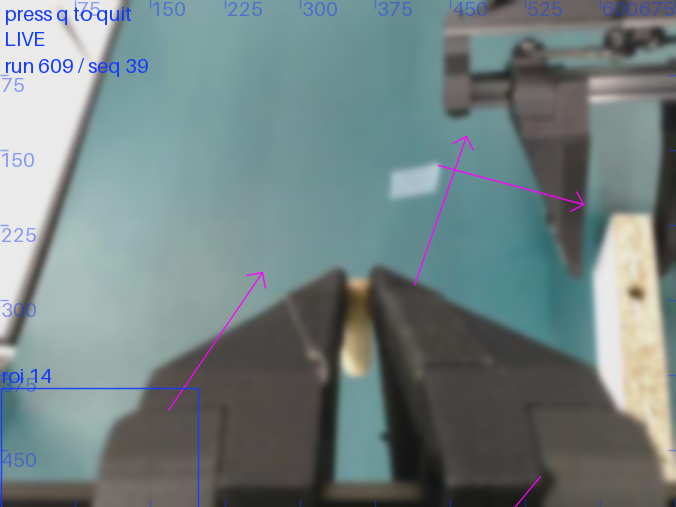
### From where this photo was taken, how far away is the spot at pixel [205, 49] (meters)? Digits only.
0.488

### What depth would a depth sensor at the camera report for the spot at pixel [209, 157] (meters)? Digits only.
0.440

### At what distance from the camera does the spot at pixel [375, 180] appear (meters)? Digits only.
0.394

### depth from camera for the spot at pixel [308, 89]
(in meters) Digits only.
0.442

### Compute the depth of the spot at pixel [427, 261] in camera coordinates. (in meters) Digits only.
0.359

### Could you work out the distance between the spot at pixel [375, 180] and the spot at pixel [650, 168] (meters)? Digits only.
0.148

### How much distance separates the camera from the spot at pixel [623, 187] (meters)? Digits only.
0.364

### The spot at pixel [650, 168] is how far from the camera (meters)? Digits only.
0.367

